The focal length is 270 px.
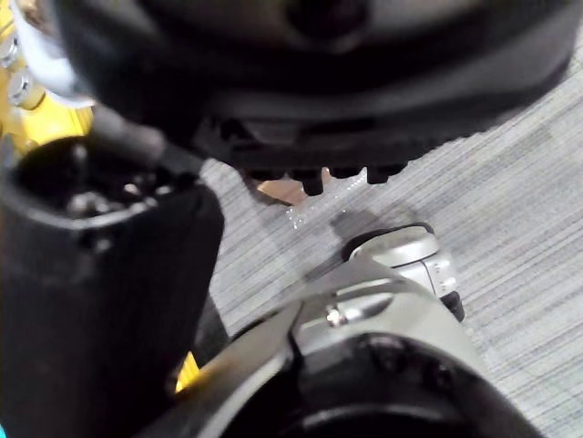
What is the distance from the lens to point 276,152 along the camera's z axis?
65 millimetres

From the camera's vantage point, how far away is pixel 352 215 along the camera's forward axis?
2.144ft

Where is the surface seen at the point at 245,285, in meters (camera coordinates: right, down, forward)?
(-0.133, 0.158, 0.727)

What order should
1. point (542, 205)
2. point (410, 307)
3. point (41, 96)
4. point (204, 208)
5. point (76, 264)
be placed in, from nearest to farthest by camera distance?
point (76, 264), point (204, 208), point (410, 307), point (542, 205), point (41, 96)

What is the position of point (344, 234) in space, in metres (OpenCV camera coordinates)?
(0.116, 0.023, 0.655)

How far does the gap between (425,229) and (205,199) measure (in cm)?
60.3

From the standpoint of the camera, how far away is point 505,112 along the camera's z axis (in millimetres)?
57

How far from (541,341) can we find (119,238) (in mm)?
727

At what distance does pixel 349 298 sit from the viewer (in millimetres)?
108

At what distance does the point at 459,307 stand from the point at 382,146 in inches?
23.66

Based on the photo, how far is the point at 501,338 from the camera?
1.787 ft

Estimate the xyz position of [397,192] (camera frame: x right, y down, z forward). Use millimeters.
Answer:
(230, -75, 623)

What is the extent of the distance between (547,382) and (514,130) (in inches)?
19.56

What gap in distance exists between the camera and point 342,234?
65.8 centimetres

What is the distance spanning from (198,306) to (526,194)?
68.7 centimetres

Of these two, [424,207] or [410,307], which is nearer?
[410,307]

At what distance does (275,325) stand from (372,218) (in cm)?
58.2

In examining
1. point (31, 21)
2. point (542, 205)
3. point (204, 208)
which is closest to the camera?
point (204, 208)

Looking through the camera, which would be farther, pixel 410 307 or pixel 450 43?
pixel 410 307

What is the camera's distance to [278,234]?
0.709m

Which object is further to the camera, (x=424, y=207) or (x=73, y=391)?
(x=424, y=207)

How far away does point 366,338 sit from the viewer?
61 mm

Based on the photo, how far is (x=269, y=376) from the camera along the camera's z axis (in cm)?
6.2
